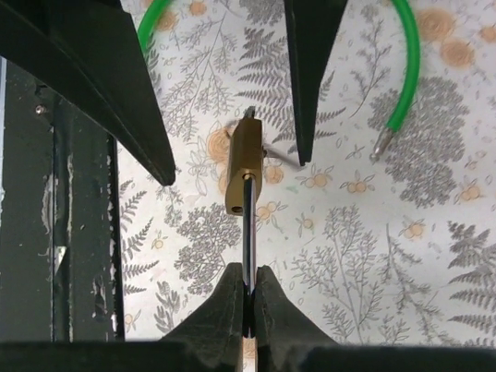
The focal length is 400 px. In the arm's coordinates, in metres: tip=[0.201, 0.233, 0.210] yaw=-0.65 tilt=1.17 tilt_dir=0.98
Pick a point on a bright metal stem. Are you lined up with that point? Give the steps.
Bright metal stem: at (250, 264)
Going straight down, the gripper lands at: (287, 314)
Offset right in the image ≈ 0.002 m
Offset up in the image ≈ 0.000 m
Image right, in the arm's axes = (cos(yaw), sin(yaw)) = (cos(-0.65), sin(-0.65)) = (0.796, -0.605)
Image up, in the arm's axes = (-sin(yaw), cos(yaw)) = (0.605, 0.796)
Move = offset right · image right + offset up · image up = 0.002 · (0.796, -0.605) + 0.000 · (0.605, 0.796) = (0.002, -0.001) m
New position = tip + move = (0.201, 0.233) + (0.002, -0.001) = (0.203, 0.232) m
Length of the move = √(0.002² + (-0.001)²) = 0.002 m
Lined up (within 0.02 m)? 0.002 < 0.02, so yes
